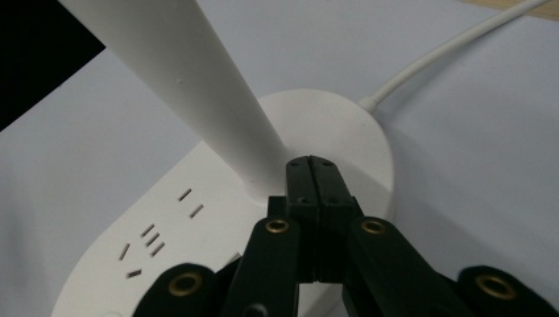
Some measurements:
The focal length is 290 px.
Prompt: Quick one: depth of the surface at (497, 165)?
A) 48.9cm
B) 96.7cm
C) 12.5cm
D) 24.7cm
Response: C) 12.5cm

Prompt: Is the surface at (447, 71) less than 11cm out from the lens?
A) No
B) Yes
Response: A) No

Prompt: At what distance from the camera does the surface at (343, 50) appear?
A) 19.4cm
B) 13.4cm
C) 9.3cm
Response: A) 19.4cm

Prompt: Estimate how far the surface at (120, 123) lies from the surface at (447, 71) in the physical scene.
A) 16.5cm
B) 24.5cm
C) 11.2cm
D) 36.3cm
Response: B) 24.5cm

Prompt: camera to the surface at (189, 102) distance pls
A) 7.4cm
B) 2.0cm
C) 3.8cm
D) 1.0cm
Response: A) 7.4cm

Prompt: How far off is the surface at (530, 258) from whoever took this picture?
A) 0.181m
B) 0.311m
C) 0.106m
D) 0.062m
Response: C) 0.106m

